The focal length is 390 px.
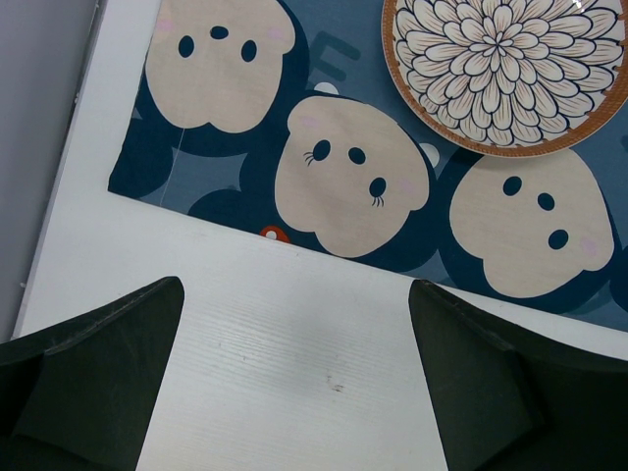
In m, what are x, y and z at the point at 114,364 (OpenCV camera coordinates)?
(-0.051, 0.032, 0.099)

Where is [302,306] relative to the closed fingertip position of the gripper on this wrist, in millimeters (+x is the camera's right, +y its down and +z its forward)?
(-1, 39, 180)

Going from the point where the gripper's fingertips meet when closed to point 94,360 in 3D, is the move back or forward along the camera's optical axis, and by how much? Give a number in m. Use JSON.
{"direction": "back", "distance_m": 0.060}

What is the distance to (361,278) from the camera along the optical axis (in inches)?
12.92

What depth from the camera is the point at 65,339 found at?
0.280ft

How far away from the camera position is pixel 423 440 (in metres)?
0.33

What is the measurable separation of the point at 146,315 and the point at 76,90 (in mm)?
356

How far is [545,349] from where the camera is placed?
78 mm

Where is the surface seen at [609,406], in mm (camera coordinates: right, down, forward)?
(41, 22, 52)

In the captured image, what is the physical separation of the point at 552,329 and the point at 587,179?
13.1 cm

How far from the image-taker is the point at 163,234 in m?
0.33

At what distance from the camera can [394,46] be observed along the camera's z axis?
12.07 inches

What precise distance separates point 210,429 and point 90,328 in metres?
0.28

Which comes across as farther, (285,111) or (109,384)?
(285,111)

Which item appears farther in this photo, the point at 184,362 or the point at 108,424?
the point at 184,362

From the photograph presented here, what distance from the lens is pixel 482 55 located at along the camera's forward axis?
32.2 cm

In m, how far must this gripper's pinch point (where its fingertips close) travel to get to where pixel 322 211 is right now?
0.18

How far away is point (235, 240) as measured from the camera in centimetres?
33.2

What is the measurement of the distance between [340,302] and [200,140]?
186 millimetres

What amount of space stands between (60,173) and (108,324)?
1.034 ft

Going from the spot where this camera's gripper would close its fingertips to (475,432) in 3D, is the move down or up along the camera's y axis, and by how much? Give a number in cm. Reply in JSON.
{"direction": "down", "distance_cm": 2.9}

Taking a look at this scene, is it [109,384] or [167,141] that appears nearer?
[109,384]

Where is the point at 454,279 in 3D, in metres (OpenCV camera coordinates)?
(0.123, 0.032, 0.324)

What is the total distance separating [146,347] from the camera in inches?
4.61

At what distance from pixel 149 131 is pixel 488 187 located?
0.977 ft
